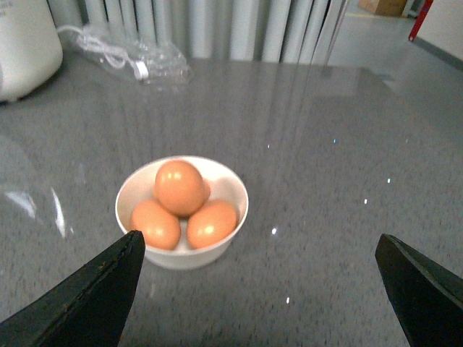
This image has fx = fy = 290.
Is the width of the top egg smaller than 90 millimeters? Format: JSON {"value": true}
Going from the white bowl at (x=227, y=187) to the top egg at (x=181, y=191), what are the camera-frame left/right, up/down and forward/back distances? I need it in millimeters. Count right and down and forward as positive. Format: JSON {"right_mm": -37, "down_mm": 1, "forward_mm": -55}
